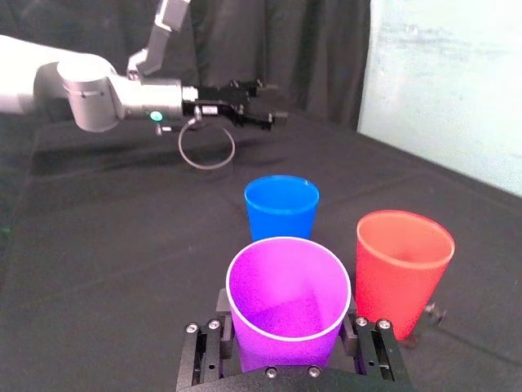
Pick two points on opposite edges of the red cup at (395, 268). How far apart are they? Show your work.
True size ≈ 5.6 cm
Opposite edges: (356, 248), (433, 289)
Size in pixels = √((433 - 356)² + (289 - 248)²) = 87 px
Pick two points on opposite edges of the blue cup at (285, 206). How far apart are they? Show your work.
True size ≈ 5.7 cm
Opposite edges: (247, 209), (316, 205)
Size in pixels = √((316 - 247)² + (209 - 205)²) = 69 px
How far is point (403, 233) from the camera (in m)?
0.253
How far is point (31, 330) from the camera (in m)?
0.252
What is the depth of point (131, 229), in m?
0.371
